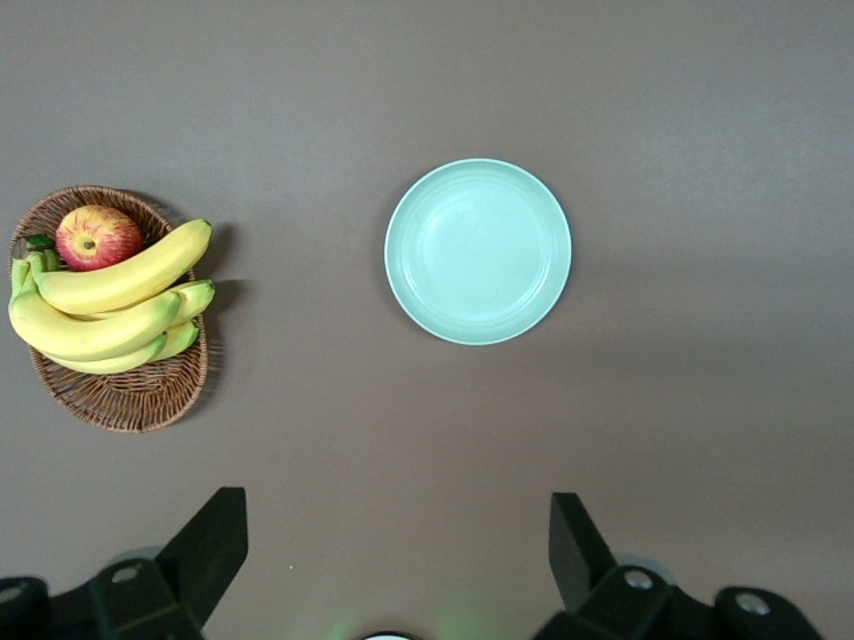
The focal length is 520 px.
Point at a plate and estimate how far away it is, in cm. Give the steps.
Pixel: (478, 240)
Opposite edges: (384, 252), (570, 252)
Span in the image = 570 − 384 = 186 px
Actual span ≈ 19.8 cm
Distance from the camera = focal length × actual span / span in the image = 520 × 19.8 / 186 = 55.4 cm
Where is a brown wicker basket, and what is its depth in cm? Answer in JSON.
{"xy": [143, 399], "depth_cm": 61.5}
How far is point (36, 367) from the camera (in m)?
0.583
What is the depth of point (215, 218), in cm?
57.6
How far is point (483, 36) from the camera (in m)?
0.528
